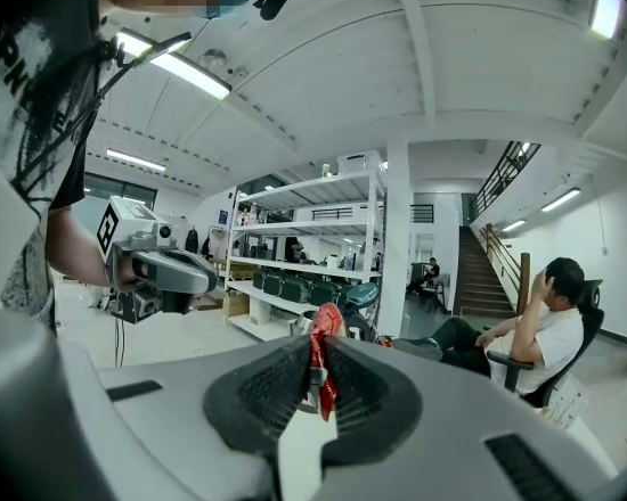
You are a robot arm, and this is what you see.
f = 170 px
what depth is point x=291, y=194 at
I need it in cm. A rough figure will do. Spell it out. two hundred centimetres
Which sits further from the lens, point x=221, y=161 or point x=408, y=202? point x=221, y=161
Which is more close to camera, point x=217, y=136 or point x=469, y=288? point x=217, y=136
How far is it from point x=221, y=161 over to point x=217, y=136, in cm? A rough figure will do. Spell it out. eighty-seven centimetres
